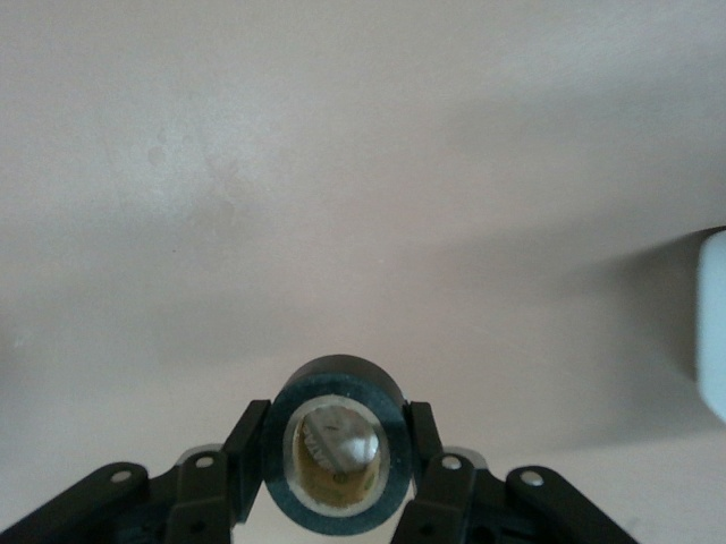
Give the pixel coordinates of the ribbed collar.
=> This photo doesn't show any ribbed collar.
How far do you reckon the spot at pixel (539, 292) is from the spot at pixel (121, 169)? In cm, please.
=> 32.7cm
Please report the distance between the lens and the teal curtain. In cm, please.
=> I can't find the teal curtain in this picture.
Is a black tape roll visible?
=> yes
